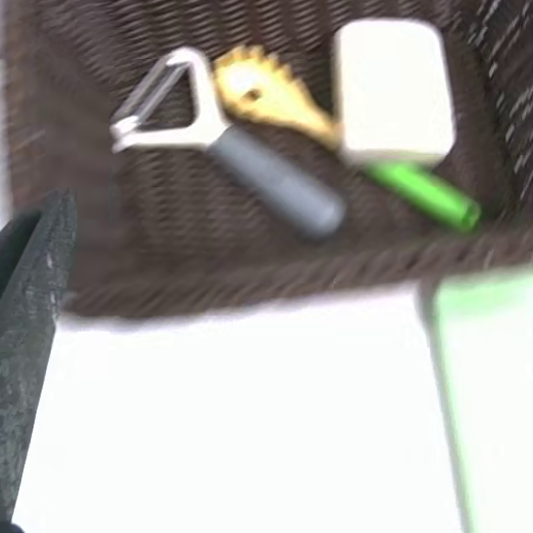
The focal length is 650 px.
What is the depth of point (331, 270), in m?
0.284
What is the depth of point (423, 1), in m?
0.395
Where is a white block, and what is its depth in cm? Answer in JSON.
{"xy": [392, 90], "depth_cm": 36.5}
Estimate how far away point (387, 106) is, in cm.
36.3
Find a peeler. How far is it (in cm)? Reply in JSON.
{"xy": [219, 141], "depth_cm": 38.6}
